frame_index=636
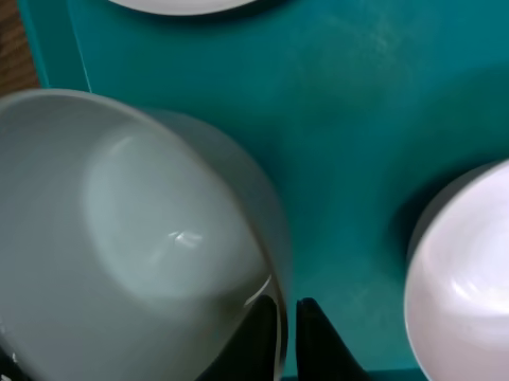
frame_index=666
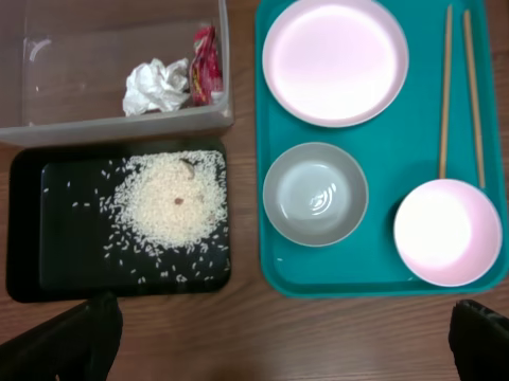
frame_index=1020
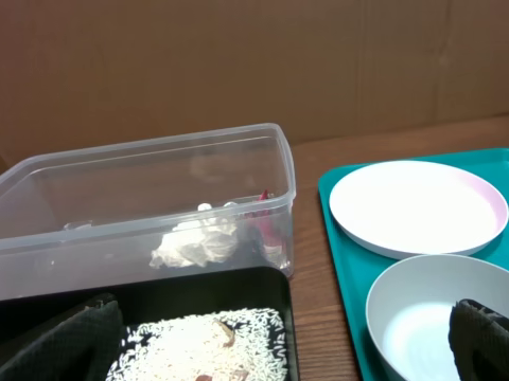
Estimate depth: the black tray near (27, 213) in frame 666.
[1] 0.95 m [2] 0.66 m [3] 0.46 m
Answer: 3
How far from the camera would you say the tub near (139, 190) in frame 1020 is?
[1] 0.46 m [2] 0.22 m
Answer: 1
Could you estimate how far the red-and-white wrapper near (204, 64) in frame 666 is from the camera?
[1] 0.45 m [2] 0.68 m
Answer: 1
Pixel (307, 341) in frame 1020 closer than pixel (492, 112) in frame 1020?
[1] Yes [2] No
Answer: 1
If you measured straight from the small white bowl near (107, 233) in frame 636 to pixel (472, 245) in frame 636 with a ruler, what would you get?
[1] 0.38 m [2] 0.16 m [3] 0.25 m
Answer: 2
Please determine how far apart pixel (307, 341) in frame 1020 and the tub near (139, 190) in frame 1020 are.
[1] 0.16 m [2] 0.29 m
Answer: 2
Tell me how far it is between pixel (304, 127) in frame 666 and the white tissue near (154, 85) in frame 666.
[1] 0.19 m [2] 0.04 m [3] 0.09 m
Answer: 1
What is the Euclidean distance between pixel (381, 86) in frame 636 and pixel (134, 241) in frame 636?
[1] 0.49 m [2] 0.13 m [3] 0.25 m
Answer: 2
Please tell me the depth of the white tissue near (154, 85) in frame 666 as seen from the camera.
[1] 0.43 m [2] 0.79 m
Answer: 1
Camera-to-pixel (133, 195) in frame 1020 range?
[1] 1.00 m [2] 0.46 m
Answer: 2
